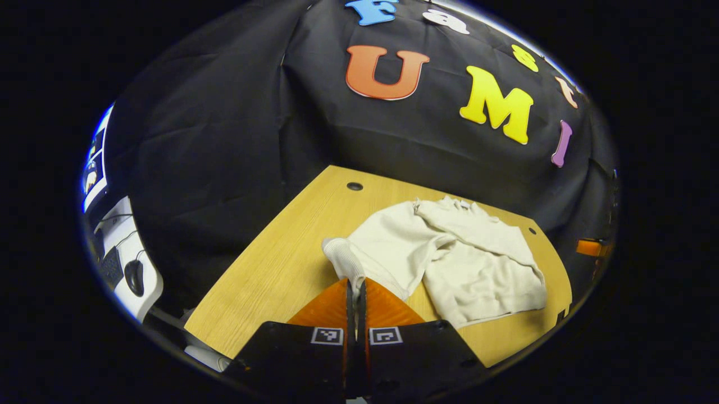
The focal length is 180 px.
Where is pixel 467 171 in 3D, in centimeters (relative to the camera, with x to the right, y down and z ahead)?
(41.4, -14.7, 58.2)

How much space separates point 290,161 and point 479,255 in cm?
75.8

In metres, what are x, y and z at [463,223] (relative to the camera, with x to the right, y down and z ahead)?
(0.295, 0.056, 0.440)

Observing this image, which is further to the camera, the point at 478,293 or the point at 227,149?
the point at 227,149

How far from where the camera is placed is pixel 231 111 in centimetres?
40.2

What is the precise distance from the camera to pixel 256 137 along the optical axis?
1.766 ft

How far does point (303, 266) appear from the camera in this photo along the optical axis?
0.28m

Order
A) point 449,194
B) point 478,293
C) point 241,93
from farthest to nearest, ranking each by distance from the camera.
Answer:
point 449,194
point 241,93
point 478,293

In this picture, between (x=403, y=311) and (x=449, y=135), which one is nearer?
(x=403, y=311)

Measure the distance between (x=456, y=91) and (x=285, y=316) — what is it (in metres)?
0.80

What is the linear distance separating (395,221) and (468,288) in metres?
0.23

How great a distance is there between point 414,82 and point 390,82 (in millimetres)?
84

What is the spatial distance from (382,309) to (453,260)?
303 millimetres

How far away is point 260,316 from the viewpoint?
0.18 metres

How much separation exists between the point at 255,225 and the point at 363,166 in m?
0.56

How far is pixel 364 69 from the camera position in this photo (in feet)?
1.49

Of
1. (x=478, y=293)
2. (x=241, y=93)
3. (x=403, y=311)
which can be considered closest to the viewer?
(x=403, y=311)

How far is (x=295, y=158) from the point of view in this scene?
0.70 meters

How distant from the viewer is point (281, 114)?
55.7 cm

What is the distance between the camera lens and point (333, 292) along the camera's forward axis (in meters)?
0.11

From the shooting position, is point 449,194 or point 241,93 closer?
point 241,93

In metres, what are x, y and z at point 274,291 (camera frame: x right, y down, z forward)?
(-0.127, 0.149, 0.226)

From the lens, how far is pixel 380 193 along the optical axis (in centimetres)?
55.6
